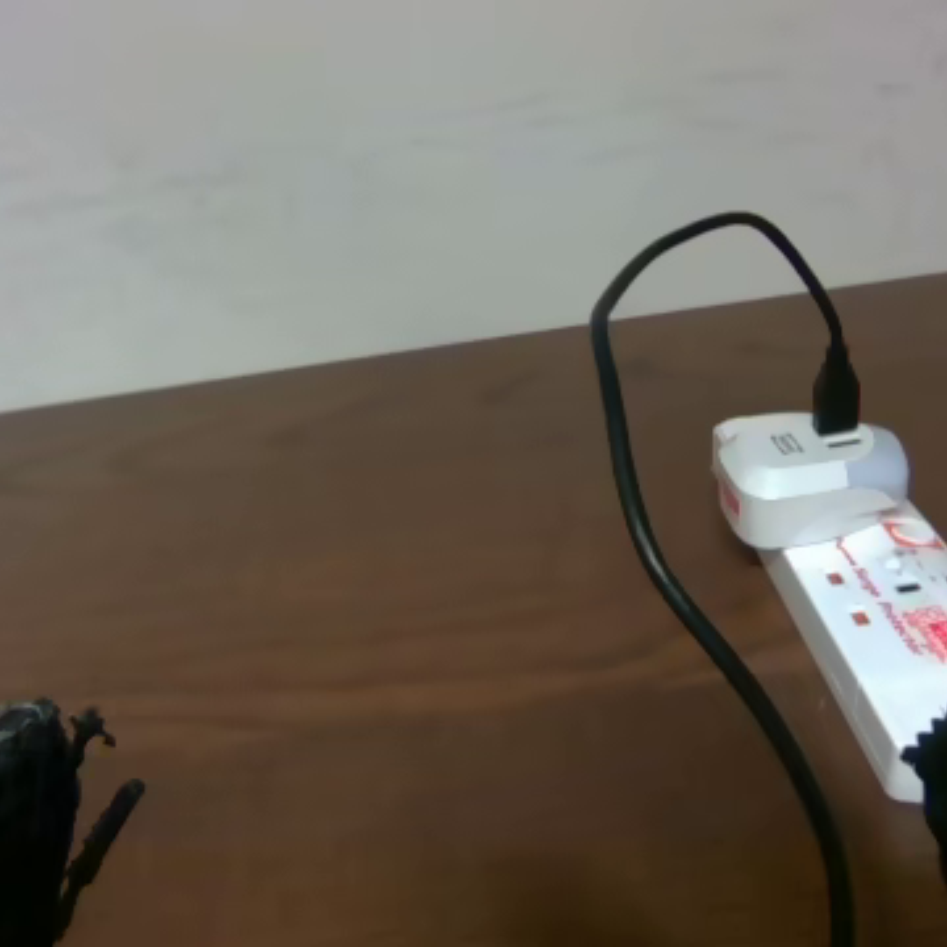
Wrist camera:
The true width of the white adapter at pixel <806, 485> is 3 inches.
